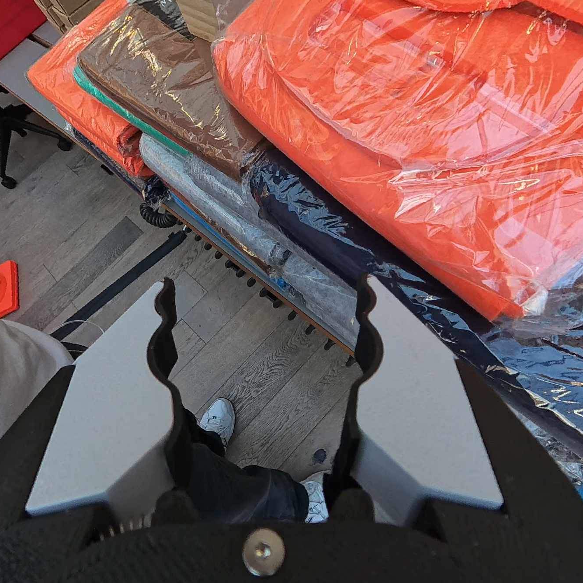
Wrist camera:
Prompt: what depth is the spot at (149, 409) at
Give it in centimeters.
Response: 7.4 centimeters

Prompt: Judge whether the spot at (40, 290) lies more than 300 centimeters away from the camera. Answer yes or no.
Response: no

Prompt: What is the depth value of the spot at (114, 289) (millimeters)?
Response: 1507 millimeters

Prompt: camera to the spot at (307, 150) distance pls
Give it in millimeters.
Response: 221 millimeters

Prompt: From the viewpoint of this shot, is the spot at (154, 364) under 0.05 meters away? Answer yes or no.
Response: no

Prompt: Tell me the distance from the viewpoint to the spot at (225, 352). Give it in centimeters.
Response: 127.2 centimeters

